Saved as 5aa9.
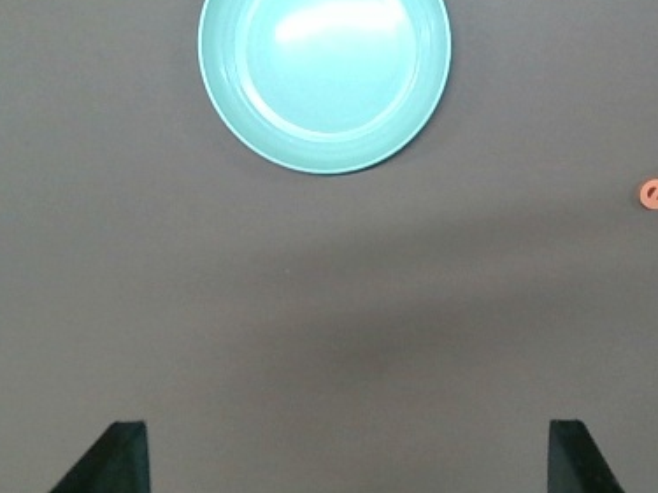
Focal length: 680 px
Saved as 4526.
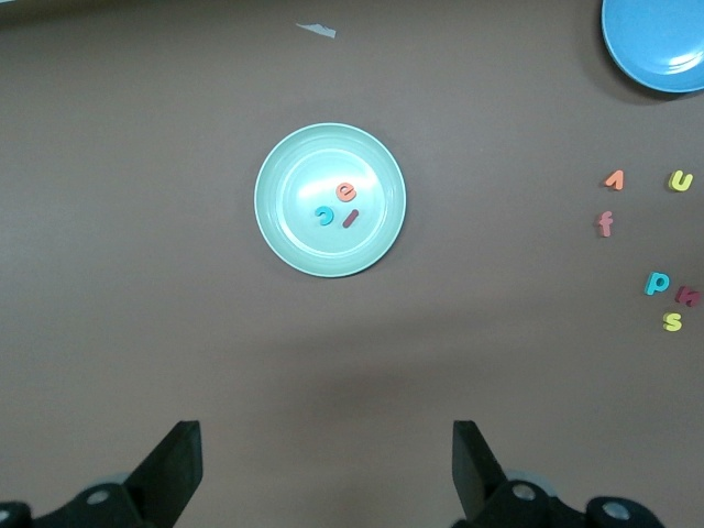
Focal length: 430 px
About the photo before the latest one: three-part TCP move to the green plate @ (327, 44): 4.3cm left, 13.5cm up, 39.1cm forward
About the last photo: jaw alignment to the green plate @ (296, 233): 6.9cm left, 7.3cm up
